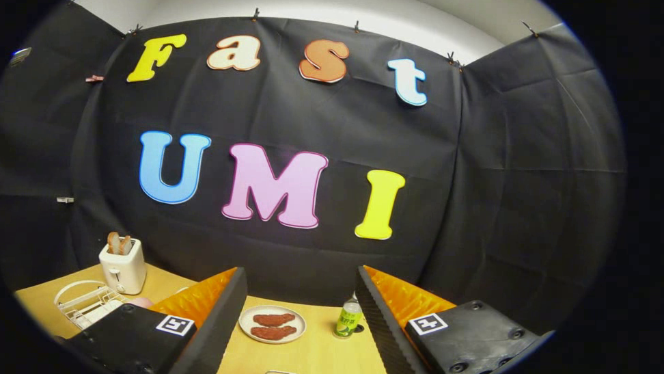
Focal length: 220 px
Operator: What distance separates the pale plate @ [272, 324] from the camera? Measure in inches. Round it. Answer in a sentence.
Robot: The camera sees the pale plate @ [272, 324] at a depth of 21 inches.
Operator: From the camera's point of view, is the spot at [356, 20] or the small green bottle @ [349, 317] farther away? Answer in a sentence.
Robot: Between the small green bottle @ [349, 317] and the spot at [356, 20], the more distant from the lens is the spot at [356, 20].
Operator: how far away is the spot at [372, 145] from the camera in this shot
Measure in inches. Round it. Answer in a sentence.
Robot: The camera's distance to the spot at [372, 145] comes out to 32 inches.
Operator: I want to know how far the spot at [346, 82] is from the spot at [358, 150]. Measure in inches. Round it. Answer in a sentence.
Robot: distance from the spot at [346, 82] to the spot at [358, 150] is roughly 13 inches
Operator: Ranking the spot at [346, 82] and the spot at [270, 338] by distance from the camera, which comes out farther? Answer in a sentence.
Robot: Given the spot at [346, 82] and the spot at [270, 338], the farther one from the lens is the spot at [346, 82].
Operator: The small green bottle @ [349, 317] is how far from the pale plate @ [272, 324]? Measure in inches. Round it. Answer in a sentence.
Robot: The vector from the pale plate @ [272, 324] to the small green bottle @ [349, 317] has a length of 9 inches.
